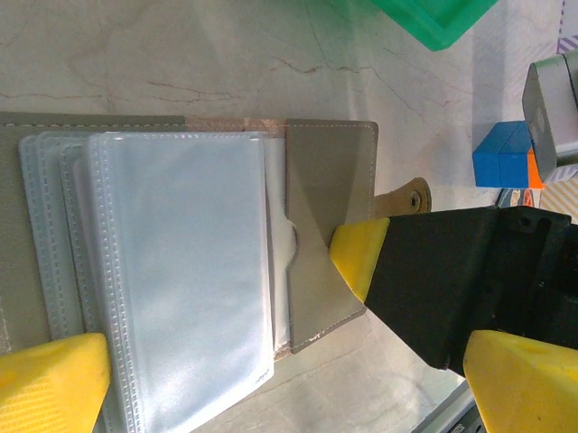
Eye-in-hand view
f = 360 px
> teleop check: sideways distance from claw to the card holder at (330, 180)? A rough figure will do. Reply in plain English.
Close to 2 centimetres to the right.
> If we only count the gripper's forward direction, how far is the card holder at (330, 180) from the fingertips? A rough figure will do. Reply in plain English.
9 centimetres in the pointing direction.
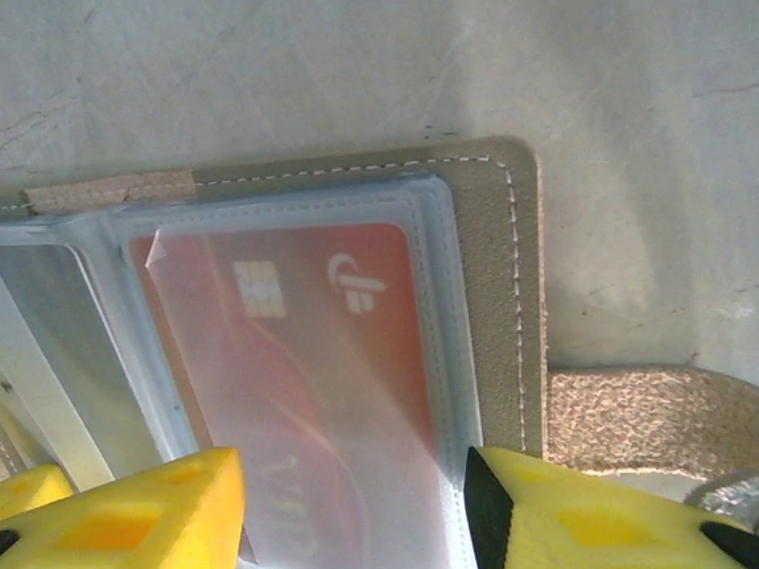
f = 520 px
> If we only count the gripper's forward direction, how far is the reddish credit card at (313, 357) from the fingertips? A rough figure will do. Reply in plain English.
1 centimetre in the pointing direction.
